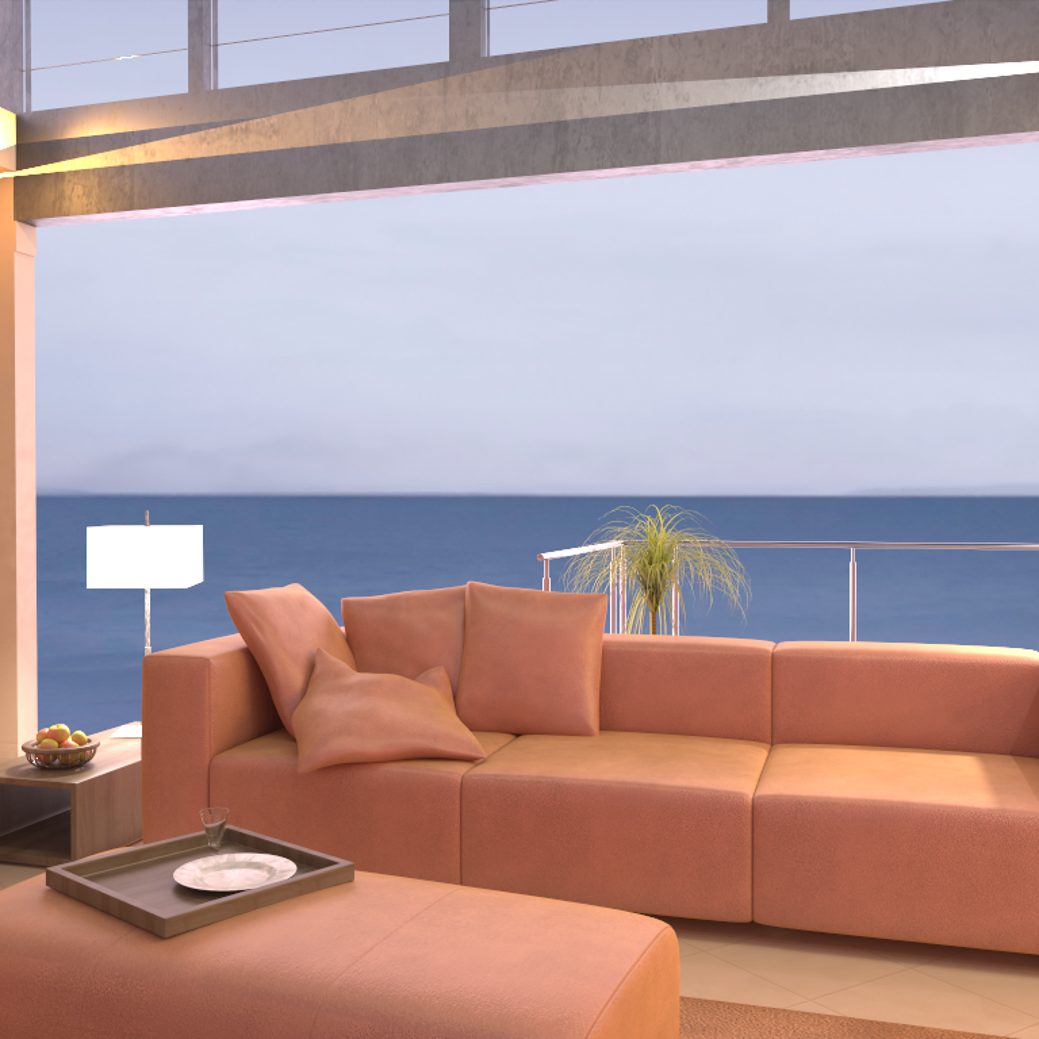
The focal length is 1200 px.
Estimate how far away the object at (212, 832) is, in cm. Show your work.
Edges: (223, 807), (215, 852)
Real size ≈ 9.8 cm
Size in the image = √((223 − 215)² + (852 − 807)²) = 46 px
Distance = focal length × real size / size in the image = 1200 × 9.8 / 46 = 255.7 cm
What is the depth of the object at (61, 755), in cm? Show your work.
Edges: (22, 748), (99, 745)
Real size ≈ 24.6 cm
Size in the image = √((99 − 22)² + (748 − 745)²) = 77 px
Distance = focal length × real size / size in the image = 1200 × 24.6 / 77 = 383.4 cm
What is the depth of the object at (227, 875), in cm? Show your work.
Edges: (172, 875), (296, 868)
Real size ≈ 24.5 cm
Size in the image = √((296 − 172)² + (875 − 868)²) = 124 px
Distance = focal length × real size / size in the image = 1200 × 24.5 / 124 = 237.1 cm
